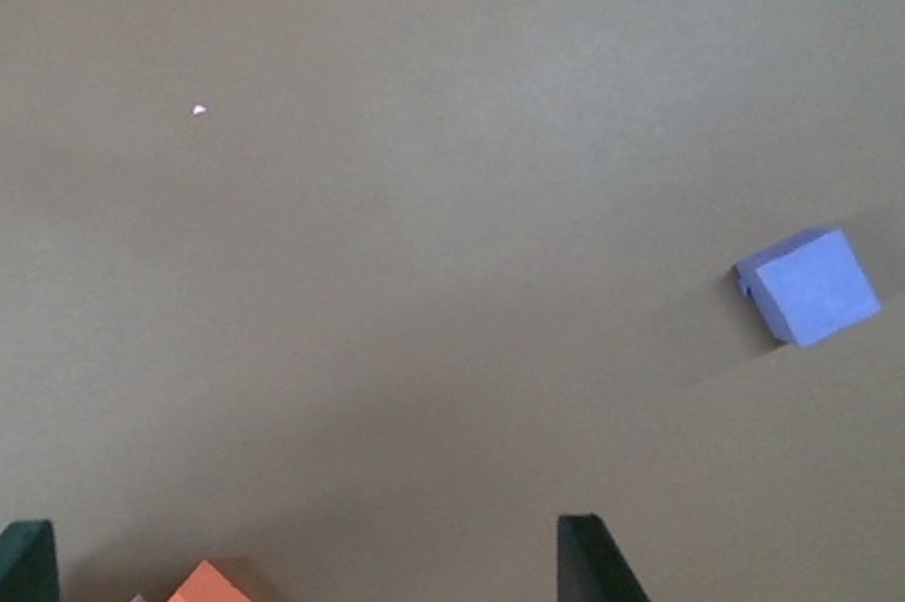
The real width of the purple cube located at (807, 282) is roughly 2.8 inches.
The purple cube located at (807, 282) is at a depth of 22.3 inches.
